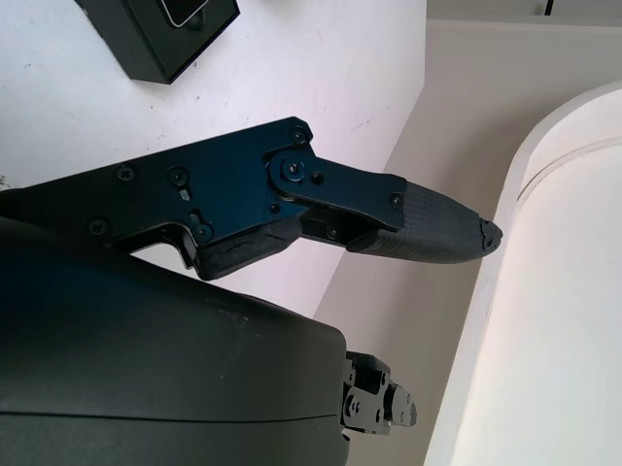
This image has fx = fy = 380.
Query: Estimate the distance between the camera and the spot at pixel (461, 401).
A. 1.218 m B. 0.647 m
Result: B
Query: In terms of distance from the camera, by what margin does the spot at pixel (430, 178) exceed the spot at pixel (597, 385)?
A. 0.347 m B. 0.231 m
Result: A
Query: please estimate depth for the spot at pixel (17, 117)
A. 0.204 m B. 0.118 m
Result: A
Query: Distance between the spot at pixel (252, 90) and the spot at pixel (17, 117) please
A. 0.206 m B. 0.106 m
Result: A
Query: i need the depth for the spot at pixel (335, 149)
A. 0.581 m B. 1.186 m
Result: A
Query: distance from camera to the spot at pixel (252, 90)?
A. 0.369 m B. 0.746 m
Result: A
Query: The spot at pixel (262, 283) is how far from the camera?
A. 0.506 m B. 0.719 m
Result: A
